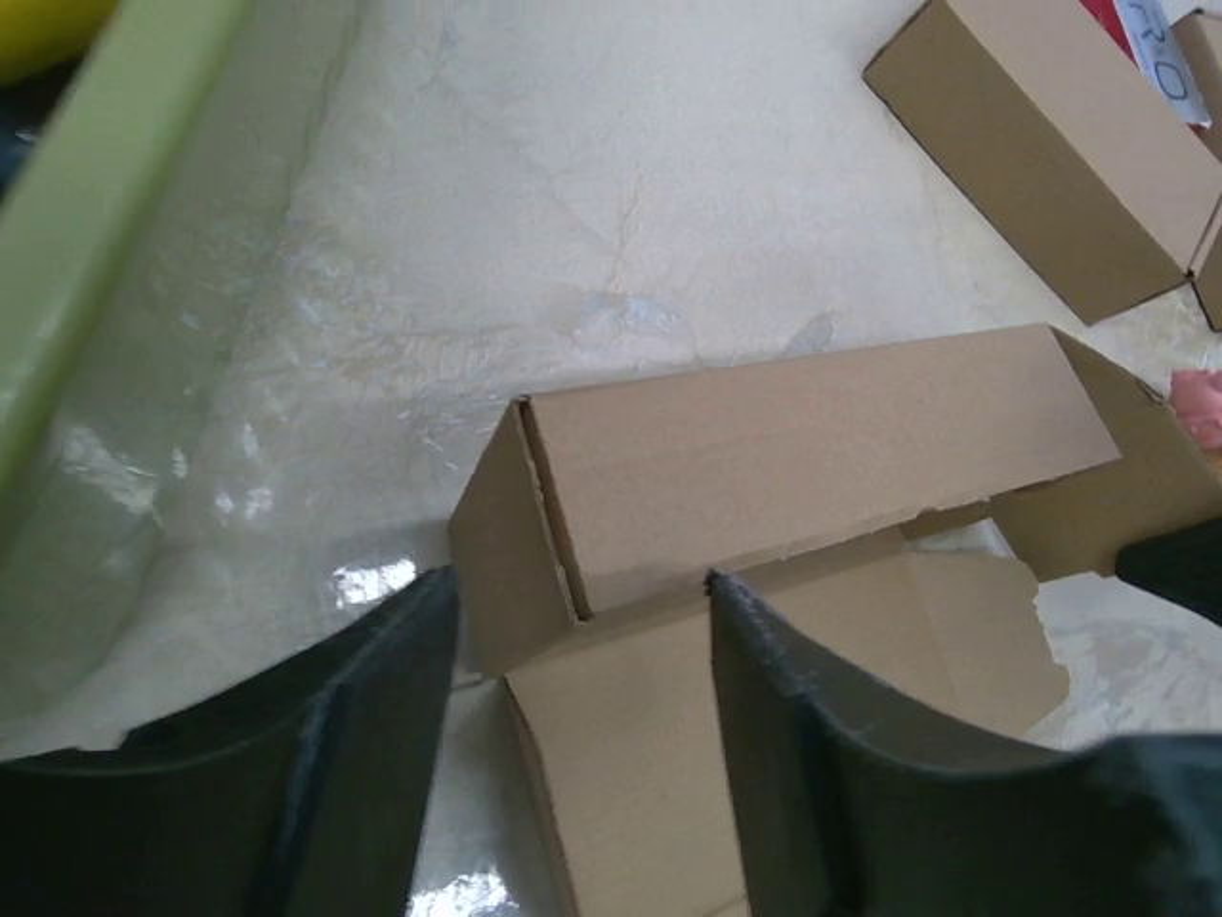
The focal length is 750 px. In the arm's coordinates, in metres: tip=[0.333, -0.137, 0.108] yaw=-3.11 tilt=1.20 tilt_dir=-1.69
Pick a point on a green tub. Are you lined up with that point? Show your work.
Green tub: pixel (142, 218)
Where the gripper would land if lowered straight down: (582, 587)
Gap right in the image ≈ -0.066 m
Gap up in the image ≈ 0.017 m
Image right, in the arm's axes = (cos(yaw), sin(yaw)) = (cos(-3.11), sin(-3.11)) = (-1.000, -0.032)
Image up, in the arm's axes = (-sin(yaw), cos(yaw)) = (0.032, -1.000)
Move = gap right × image right + gap up × image up = -0.066 × (-1.000, -0.032) + 0.017 × (0.032, -1.000) = (0.067, -0.015) m
New position = tip + move = (0.333, -0.137) + (0.067, -0.015) = (0.400, -0.152) m
Distance to move = √(0.067² + (-0.015)²) = 0.069 m
Lined up (within 0.02 m)? 0.069 ≥ 0.02, so no
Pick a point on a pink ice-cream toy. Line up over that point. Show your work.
Pink ice-cream toy: pixel (1194, 386)
Where the gripper would land if lowered straight down: (582, 587)
Gap right in the image ≈ 0.343 m
Gap up in the image ≈ 0.129 m
Image right, in the arm's axes = (cos(yaw), sin(yaw)) = (cos(-3.11), sin(-3.11)) = (-1.000, -0.032)
Image up, in the arm's axes = (-sin(yaw), cos(yaw)) = (0.032, -1.000)
Move = gap right × image right + gap up × image up = 0.343 × (-1.000, -0.032) + 0.129 × (0.032, -1.000) = (-0.339, -0.140) m
New position = tip + move = (0.333, -0.137) + (-0.339, -0.140) = (-0.006, -0.277) m
Distance to move = √((-0.339)² + (-0.140)²) = 0.367 m
Already lined up (within 0.02 m)? 0.367 ≥ 0.02, so no
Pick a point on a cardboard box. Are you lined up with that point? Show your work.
Cardboard box: pixel (1020, 96)
Where the gripper would land if lowered straight down: (582, 587)
Gap right in the image ≈ 0.219 m
Gap up in the image ≈ 0.241 m
Image right, in the arm's axes = (cos(yaw), sin(yaw)) = (cos(-3.11), sin(-3.11)) = (-1.000, -0.032)
Image up, in the arm's axes = (-sin(yaw), cos(yaw)) = (0.032, -1.000)
Move = gap right × image right + gap up × image up = 0.219 × (-1.000, -0.032) + 0.241 × (0.032, -1.000) = (-0.211, -0.248) m
New position = tip + move = (0.333, -0.137) + (-0.211, -0.248) = (0.122, -0.385) m
Distance to move = √((-0.211)² + (-0.248)²) = 0.326 m
Lined up (within 0.02 m)? 0.326 ≥ 0.02, so no
